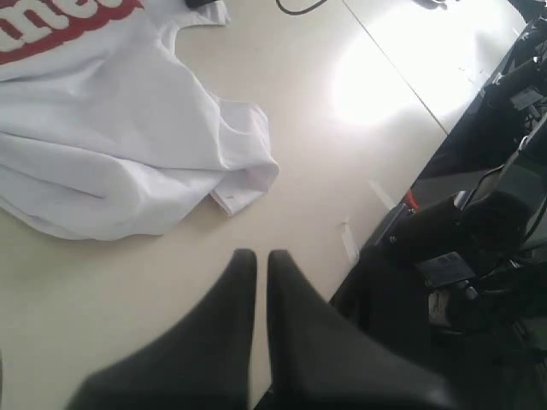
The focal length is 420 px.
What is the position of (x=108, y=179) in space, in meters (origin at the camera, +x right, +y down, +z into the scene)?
(-0.138, -0.005, 0.359)

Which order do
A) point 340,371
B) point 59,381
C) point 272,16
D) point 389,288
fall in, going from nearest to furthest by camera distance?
point 340,371 < point 59,381 < point 389,288 < point 272,16

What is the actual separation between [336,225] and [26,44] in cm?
38.8

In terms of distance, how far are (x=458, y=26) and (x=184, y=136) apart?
1.086m

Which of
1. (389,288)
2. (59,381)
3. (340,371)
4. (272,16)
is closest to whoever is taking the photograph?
(340,371)

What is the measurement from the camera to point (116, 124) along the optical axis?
395mm

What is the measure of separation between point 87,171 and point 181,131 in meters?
0.097

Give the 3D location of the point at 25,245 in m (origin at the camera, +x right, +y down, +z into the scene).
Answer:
(-0.191, 0.046, 0.330)

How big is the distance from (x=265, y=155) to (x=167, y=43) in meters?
0.183

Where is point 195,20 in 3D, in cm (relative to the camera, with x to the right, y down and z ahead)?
(-10.1, -22.0, 56.3)

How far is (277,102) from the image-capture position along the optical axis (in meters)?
0.590

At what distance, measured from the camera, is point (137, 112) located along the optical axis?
1.334ft

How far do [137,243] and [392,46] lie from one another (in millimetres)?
724

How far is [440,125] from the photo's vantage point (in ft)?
2.800

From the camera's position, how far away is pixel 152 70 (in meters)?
0.423

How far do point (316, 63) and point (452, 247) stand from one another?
36.1 cm

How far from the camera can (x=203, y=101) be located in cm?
42.5

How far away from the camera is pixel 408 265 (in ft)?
1.807

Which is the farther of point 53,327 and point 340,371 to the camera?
point 53,327

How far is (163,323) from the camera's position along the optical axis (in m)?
0.361

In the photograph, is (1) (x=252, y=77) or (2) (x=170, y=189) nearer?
(2) (x=170, y=189)

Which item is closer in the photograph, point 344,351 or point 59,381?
point 344,351

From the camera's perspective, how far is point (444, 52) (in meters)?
1.052
